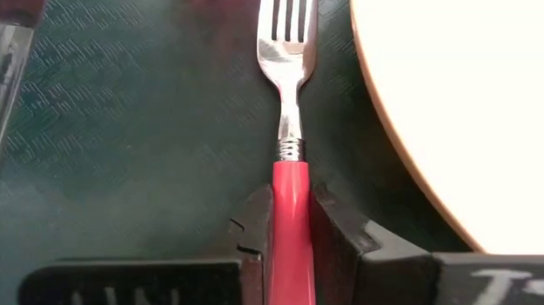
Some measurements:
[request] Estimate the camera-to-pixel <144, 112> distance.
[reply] 0.131 m.
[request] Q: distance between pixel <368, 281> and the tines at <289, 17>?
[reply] 0.115 m.
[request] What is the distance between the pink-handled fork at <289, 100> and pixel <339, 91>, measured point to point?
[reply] 0.029 m.
